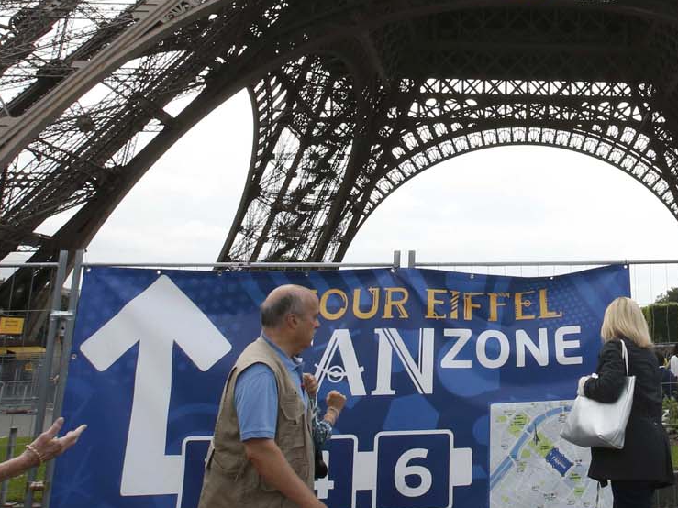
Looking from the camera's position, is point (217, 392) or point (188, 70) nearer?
point (217, 392)

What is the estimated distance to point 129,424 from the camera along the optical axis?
416cm

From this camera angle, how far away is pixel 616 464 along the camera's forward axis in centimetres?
311

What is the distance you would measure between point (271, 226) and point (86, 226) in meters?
9.61

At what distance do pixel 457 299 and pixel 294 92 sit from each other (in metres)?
20.3

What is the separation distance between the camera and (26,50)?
13.4 m

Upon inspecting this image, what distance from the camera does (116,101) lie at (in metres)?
15.4

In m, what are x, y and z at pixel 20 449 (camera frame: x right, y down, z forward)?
(-2.50, 1.57, 6.09)

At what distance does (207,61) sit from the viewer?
16232mm

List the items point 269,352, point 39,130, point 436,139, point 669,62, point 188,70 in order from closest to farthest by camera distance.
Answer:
1. point 269,352
2. point 39,130
3. point 188,70
4. point 669,62
5. point 436,139

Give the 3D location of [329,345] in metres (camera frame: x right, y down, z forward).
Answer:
(-0.04, 0.54, 4.25)

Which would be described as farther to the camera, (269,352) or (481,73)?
(481,73)

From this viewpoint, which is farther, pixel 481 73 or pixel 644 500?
pixel 481 73

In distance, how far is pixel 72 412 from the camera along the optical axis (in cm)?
418

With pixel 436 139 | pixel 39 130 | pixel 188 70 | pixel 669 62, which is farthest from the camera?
pixel 436 139

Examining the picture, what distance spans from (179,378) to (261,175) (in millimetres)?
20596

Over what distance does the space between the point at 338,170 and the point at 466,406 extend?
23.2 meters

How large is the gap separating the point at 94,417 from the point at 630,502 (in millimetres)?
2887

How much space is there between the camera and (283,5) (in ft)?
59.8

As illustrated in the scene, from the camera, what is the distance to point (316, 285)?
4333 mm

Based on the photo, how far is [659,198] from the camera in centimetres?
3079

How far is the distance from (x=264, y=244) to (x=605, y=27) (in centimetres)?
1460

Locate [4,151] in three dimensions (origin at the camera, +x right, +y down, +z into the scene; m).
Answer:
(-5.36, -1.66, 12.45)
